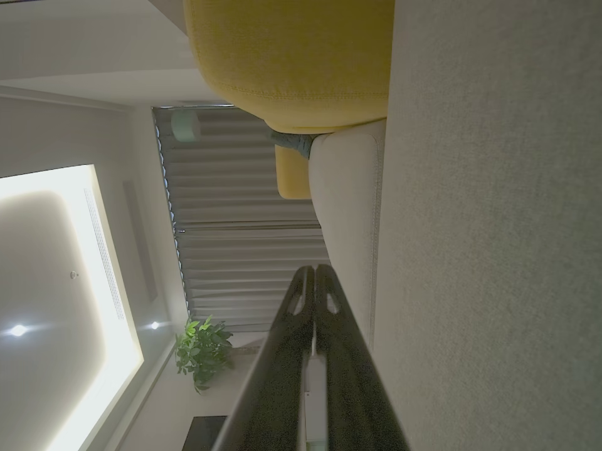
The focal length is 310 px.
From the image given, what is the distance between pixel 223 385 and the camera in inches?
137.10

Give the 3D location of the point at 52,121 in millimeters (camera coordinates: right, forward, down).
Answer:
(-1990, 2553, -838)

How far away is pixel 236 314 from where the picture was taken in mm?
4442

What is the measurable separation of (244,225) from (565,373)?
13.290ft

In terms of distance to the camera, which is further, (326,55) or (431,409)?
(326,55)

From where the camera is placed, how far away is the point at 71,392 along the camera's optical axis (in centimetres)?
271.5

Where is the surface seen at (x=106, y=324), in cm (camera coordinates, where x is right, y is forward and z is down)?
(-210.3, 330.5, 107.6)

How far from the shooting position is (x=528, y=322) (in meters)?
0.148

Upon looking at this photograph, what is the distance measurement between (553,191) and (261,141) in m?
3.843

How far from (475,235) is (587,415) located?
0.106 meters

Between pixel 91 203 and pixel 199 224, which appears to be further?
pixel 199 224

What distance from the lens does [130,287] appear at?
3612 mm

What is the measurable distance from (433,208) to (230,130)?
381.8 cm

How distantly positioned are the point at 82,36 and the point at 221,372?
347.1cm

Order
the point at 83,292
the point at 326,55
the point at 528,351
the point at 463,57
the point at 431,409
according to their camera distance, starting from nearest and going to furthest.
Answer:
the point at 528,351 → the point at 463,57 → the point at 431,409 → the point at 326,55 → the point at 83,292

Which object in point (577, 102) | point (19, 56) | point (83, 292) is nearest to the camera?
point (577, 102)

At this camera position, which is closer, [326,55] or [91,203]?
[326,55]

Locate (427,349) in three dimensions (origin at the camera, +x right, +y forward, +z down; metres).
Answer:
(0.109, 0.254, 0.107)

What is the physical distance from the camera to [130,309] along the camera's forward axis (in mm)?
3556

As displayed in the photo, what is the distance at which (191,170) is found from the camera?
153.49 inches

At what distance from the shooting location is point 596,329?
0.115m

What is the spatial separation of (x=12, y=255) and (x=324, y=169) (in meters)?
2.430

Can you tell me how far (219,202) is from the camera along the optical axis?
400.9 cm
